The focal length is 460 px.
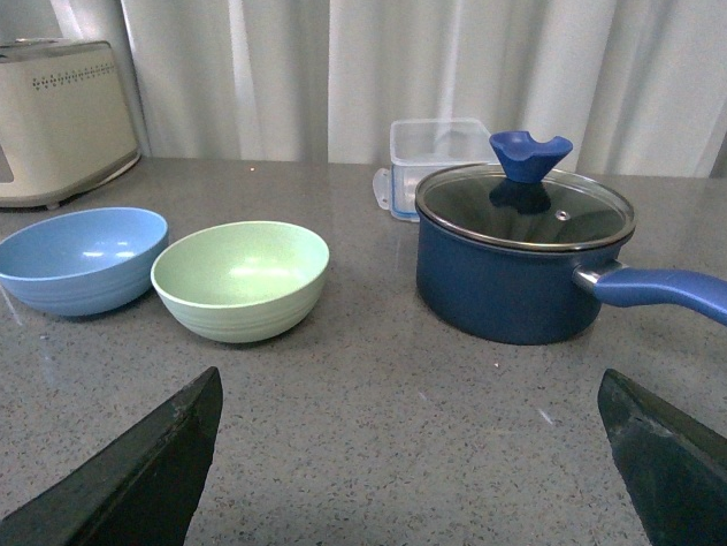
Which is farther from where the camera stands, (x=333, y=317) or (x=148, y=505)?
(x=333, y=317)

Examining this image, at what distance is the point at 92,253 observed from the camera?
43.4cm

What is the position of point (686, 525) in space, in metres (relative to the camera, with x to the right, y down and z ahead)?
(0.055, 0.043, 0.077)

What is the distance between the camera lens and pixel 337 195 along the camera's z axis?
0.62m

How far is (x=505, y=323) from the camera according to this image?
337 millimetres

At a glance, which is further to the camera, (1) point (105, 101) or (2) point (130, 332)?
(1) point (105, 101)

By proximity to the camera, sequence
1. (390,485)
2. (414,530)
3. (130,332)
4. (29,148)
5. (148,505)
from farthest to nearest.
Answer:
(29,148)
(130,332)
(390,485)
(414,530)
(148,505)

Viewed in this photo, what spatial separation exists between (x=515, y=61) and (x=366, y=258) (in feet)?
1.34

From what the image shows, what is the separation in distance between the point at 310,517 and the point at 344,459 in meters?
0.04

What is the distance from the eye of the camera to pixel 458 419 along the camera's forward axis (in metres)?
0.29

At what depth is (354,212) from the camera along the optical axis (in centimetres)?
57.2

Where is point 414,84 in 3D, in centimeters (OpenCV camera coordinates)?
(7.7, -28.3, 69.0)

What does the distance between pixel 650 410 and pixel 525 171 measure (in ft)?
0.92

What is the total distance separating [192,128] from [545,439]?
27.55 inches

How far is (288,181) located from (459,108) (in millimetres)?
276

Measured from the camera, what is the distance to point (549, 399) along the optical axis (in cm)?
30.1

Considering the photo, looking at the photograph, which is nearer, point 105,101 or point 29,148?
point 29,148

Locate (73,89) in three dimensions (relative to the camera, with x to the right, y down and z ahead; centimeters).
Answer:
(-37.3, -23.6, 58.6)

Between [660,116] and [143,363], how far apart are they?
29.04 inches

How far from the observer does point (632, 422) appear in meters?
0.09

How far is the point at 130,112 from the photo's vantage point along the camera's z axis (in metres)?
0.73

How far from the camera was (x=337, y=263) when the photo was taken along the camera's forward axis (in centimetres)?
46.0

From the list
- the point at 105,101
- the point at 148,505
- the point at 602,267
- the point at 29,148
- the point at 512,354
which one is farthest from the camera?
the point at 105,101
